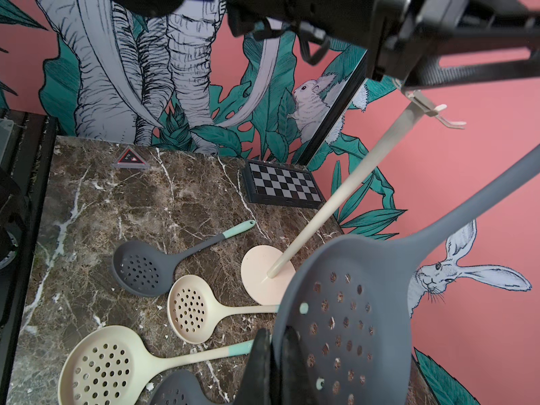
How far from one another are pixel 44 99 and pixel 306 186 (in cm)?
64.8

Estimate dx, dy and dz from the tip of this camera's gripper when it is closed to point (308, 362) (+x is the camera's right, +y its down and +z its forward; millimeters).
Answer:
(18, 21, 16)

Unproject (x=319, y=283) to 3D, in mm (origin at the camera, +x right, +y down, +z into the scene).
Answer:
(26, 40, 118)

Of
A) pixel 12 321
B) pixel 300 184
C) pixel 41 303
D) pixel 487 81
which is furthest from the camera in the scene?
pixel 300 184

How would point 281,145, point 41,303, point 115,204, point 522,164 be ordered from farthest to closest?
point 281,145, point 115,204, point 41,303, point 522,164

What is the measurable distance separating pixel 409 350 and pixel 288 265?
1.371ft

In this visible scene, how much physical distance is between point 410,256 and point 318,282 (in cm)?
5.6

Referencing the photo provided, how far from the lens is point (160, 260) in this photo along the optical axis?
16.35 inches

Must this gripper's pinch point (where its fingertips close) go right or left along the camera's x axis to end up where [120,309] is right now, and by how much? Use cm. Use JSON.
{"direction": "left", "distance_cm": 23.4}

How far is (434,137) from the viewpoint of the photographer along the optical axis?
1.803 ft

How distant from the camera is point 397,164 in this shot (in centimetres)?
62.0

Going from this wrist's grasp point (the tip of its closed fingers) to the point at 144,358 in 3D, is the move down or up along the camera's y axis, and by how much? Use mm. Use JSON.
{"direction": "down", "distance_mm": 156}

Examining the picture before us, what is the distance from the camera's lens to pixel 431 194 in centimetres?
55.4

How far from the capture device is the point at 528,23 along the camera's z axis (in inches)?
3.57

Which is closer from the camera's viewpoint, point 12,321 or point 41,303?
point 12,321

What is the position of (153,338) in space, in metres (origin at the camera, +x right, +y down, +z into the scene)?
(-0.180, 0.196, 0.348)

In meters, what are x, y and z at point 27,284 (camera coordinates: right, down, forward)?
(-0.348, 0.109, 0.325)

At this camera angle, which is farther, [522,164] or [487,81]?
[487,81]

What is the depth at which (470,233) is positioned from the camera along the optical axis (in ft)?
1.619

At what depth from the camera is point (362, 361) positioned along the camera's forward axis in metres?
0.125

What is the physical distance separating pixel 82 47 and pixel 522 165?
632 millimetres

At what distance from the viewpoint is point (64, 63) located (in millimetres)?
444

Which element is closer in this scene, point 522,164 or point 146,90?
point 522,164

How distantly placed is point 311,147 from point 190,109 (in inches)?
17.62

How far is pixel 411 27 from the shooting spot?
98 millimetres

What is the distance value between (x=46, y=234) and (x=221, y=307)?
0.305 metres

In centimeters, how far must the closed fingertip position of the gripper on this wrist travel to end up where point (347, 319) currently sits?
5.3
